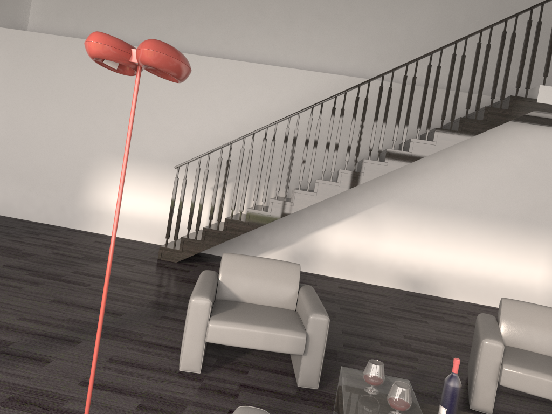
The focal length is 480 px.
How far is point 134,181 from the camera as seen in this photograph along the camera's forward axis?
24.6 feet

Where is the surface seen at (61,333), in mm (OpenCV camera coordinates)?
(-1568, 1062, 3488)

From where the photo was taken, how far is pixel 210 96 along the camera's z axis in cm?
734

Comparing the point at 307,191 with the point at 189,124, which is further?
the point at 189,124

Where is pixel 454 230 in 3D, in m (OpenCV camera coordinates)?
(2.60, 0.62, 6.98)

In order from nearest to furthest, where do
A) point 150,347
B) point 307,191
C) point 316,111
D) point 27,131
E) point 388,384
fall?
point 388,384 < point 150,347 < point 307,191 < point 316,111 < point 27,131

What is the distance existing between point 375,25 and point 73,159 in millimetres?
5421

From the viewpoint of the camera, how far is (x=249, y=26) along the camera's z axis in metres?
8.27

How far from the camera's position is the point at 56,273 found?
500 cm

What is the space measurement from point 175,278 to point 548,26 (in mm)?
7026

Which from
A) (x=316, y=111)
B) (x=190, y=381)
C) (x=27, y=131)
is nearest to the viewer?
(x=190, y=381)

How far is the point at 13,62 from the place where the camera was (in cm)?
769

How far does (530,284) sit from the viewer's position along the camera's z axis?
6.87 metres

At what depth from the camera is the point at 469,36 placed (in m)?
5.96

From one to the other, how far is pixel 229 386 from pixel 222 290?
80 centimetres

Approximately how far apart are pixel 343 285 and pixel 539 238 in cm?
290

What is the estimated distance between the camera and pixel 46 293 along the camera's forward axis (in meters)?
4.32

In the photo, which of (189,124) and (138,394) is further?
(189,124)

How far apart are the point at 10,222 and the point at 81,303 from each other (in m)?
3.94

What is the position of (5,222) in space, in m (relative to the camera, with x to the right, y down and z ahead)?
(-4.09, 0.52, 7.21)

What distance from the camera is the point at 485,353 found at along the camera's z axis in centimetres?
325

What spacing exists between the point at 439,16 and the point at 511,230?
12.0 ft

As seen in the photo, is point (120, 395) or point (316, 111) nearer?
point (120, 395)
